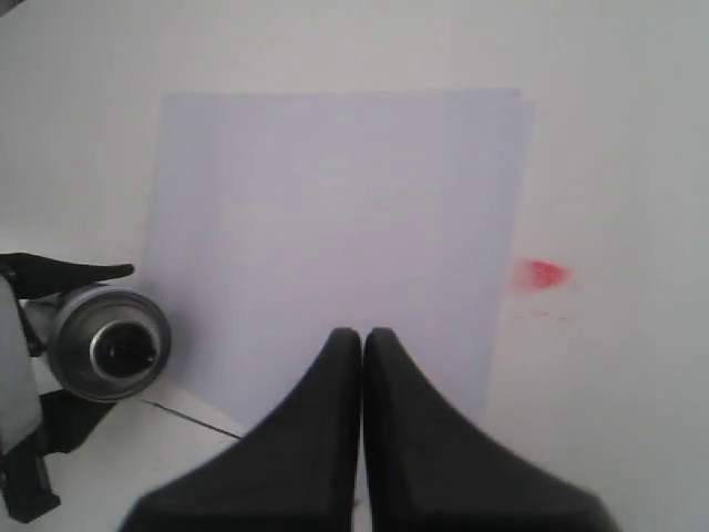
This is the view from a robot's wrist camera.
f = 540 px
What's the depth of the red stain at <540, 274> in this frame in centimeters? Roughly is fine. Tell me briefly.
Looks like 23 cm.
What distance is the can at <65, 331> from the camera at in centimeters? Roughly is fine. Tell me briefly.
29 cm, roughly.
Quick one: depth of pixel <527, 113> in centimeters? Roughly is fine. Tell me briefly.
About 24 cm from the camera.
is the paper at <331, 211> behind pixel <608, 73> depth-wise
yes
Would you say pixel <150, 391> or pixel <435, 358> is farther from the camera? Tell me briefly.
Pixel <150, 391>.
